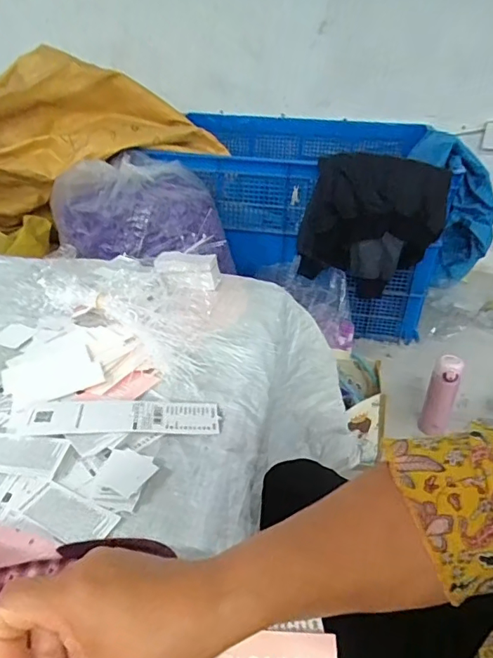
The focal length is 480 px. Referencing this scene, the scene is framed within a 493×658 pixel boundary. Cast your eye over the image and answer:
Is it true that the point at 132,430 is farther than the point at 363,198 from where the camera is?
No

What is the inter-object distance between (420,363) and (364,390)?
402 mm

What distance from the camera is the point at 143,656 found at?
0.245 m

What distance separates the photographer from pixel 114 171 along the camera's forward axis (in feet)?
3.813

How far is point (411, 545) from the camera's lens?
0.280m

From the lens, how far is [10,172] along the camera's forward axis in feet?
4.117

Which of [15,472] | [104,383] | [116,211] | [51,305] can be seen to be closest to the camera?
[15,472]

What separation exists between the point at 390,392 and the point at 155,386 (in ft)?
3.342

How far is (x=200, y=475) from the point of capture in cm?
44.2

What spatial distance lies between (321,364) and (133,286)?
0.357 meters

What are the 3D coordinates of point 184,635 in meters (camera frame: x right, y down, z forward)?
(-0.032, 0.157, 0.249)

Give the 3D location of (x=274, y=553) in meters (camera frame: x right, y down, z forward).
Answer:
(0.016, 0.129, 0.280)

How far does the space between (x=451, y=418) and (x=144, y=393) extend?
3.079 ft

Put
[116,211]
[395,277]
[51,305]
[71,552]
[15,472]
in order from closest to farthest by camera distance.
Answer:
[71,552] → [15,472] → [51,305] → [116,211] → [395,277]

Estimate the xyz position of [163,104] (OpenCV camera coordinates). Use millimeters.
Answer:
(-220, -592, 1247)

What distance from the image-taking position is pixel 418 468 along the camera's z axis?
0.306 m

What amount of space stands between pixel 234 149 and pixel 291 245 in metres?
0.570

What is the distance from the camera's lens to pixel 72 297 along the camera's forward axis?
635mm

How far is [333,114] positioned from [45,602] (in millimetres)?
1710

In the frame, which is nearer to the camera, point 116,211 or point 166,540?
point 166,540

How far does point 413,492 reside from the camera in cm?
29.6

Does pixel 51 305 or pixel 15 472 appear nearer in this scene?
pixel 15 472

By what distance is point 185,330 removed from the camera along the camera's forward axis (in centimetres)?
59.0
